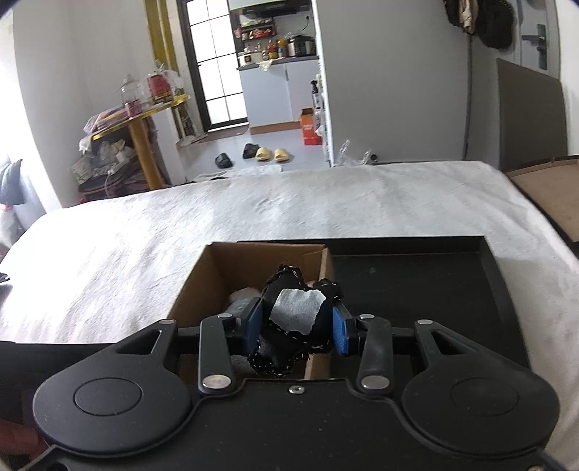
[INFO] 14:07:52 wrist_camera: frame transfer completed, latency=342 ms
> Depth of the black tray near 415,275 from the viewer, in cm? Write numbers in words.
Thirty-four centimetres.
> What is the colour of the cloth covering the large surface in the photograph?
The cloth is white.
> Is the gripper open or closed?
Partly closed, around an object.
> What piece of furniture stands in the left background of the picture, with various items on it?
It is a small table.
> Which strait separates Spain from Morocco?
The Strait of Gibraltar separates Spain from Morocco.
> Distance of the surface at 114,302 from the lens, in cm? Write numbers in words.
Thirty-nine centimetres.
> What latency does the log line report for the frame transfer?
The reported latency is 342 ms.
